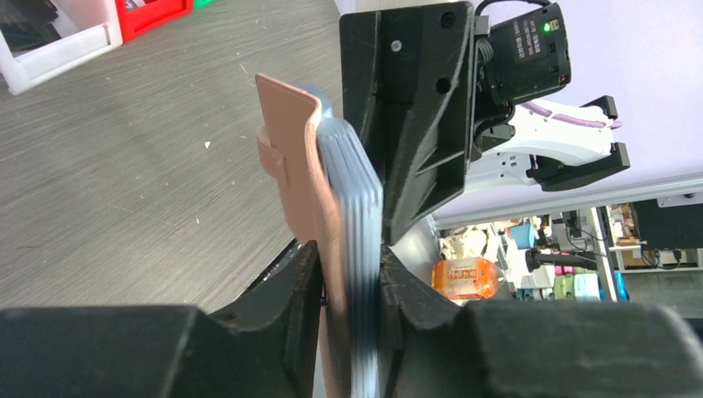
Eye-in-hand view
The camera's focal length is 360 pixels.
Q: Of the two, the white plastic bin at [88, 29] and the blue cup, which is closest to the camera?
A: The white plastic bin
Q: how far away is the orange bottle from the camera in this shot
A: 900 millimetres
